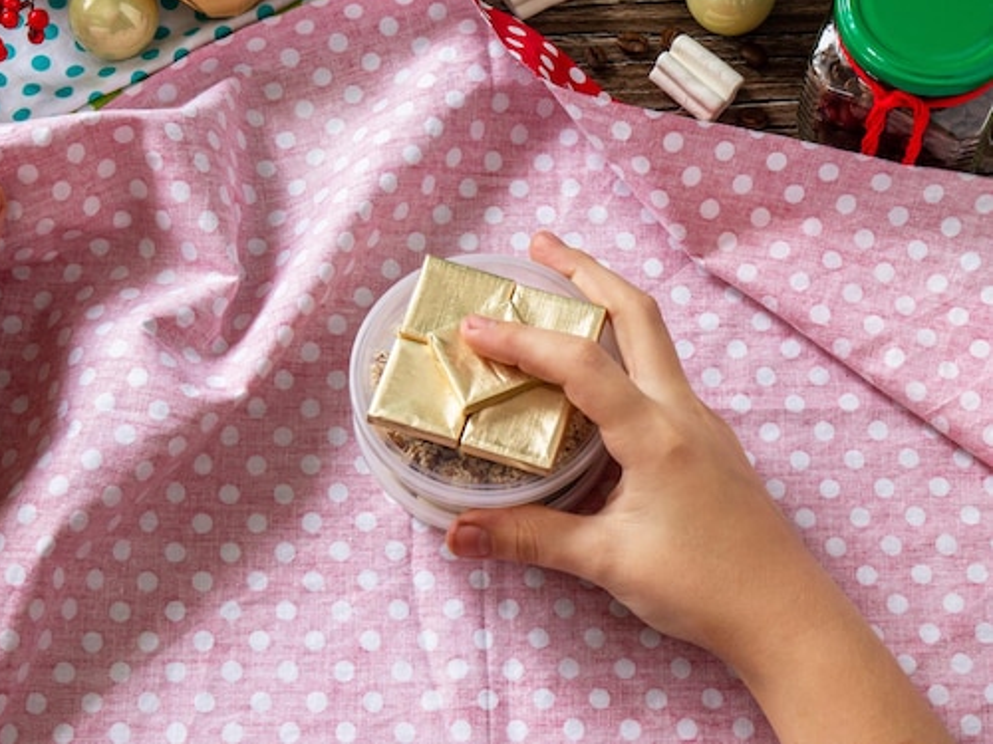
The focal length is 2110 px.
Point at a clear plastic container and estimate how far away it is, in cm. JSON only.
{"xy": [435, 485], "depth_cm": 75.4}
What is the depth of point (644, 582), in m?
0.735
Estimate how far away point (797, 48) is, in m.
0.850
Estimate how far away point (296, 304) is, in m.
0.804
